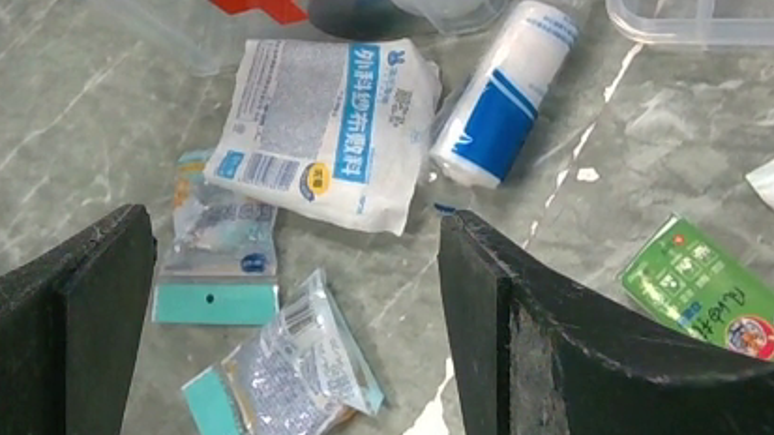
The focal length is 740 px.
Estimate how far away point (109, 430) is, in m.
0.12
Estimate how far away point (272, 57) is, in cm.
39.3
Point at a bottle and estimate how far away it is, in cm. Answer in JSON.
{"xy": [486, 130], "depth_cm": 30.9}
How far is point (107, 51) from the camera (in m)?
0.51
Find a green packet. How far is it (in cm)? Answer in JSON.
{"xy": [681, 280], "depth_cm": 25.7}
